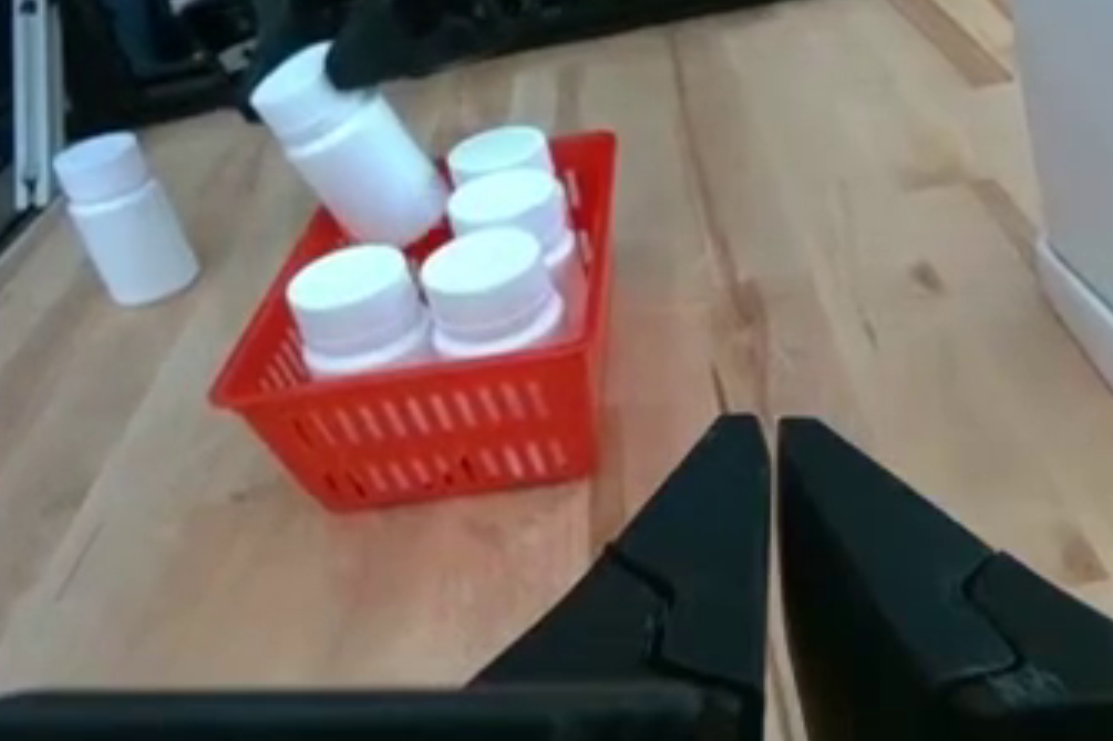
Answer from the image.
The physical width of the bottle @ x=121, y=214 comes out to 4.1 cm.
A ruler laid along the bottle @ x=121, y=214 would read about 7.6 cm.
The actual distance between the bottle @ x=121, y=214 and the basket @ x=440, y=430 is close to 24.9 cm.
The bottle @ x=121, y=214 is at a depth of 47.4 cm.
